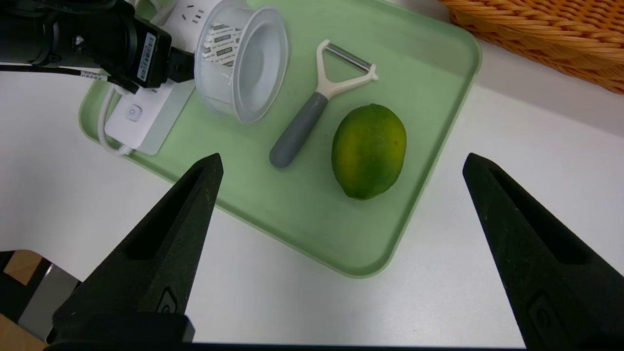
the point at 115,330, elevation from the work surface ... 26.5 cm
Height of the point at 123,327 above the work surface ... 26.5 cm
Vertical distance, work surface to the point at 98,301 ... 26.1 cm
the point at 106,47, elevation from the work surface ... 10.7 cm
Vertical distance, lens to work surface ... 31.8 cm
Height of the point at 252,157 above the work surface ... 0.0 cm
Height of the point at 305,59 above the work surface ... 0.0 cm
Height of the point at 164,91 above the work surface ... 3.2 cm
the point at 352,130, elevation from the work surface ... 6.2 cm
